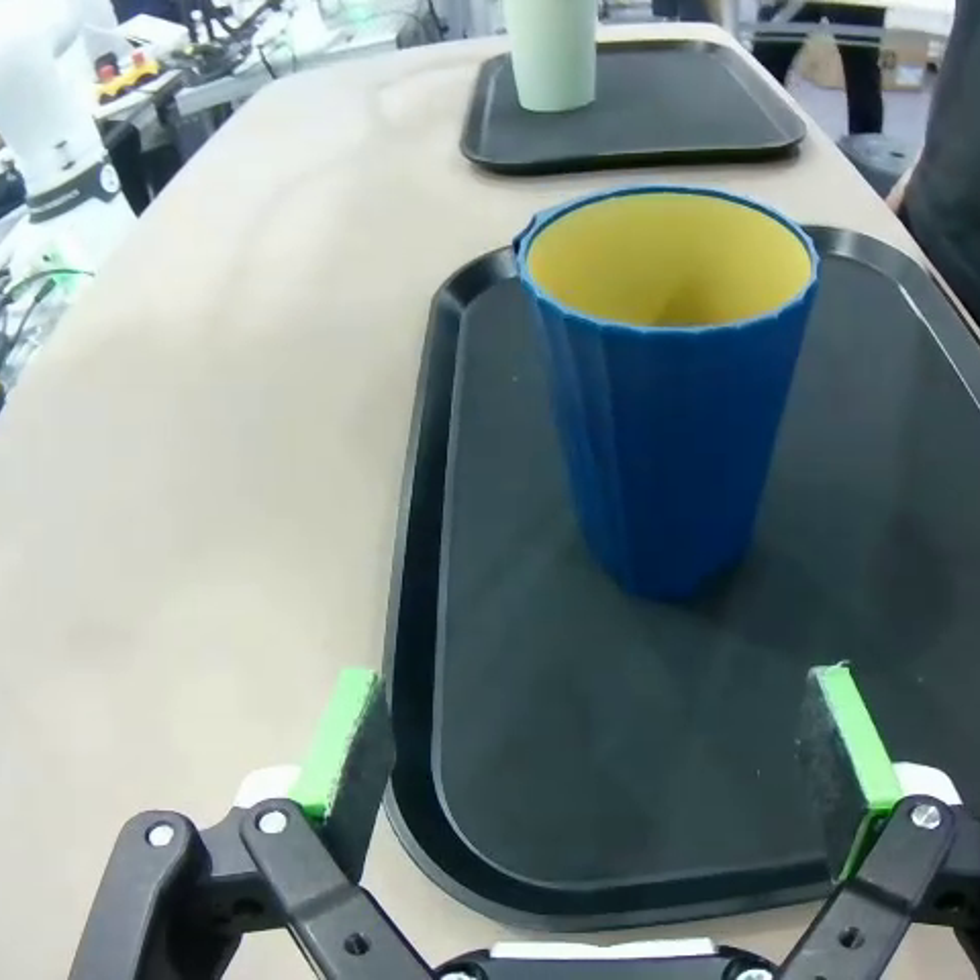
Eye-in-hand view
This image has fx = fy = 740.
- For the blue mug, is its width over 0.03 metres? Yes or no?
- yes
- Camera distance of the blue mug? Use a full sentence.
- Relative to the camera, the blue mug sits at a depth of 0.24 metres.
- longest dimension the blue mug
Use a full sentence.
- Along its longest axis, the blue mug measures 0.13 metres.
